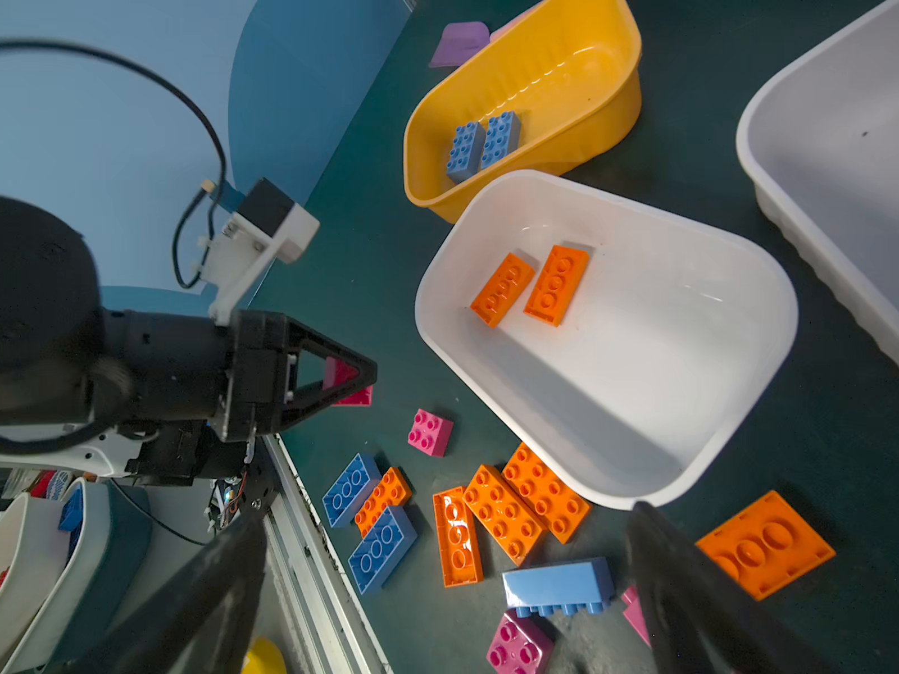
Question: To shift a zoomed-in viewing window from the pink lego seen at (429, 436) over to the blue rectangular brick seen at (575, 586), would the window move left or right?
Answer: Right.

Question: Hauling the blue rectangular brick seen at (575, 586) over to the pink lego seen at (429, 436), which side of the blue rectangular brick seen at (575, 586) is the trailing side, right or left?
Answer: Right.

